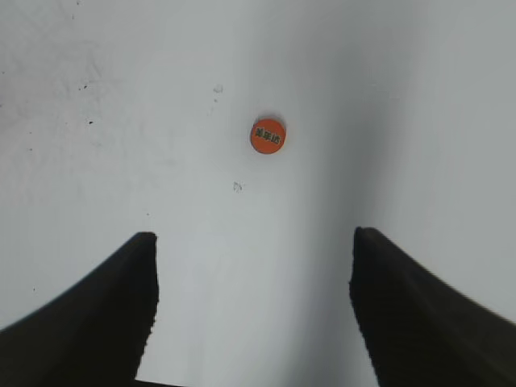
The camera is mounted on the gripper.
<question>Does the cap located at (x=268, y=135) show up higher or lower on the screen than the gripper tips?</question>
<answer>higher</answer>
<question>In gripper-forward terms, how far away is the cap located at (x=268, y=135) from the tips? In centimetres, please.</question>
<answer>21.2</answer>
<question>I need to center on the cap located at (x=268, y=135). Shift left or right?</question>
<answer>right</answer>
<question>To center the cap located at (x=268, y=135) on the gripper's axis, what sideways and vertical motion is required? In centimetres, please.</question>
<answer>right 1.4 and down 2.9</answer>
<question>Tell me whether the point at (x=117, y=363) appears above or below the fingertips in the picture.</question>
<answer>below</answer>
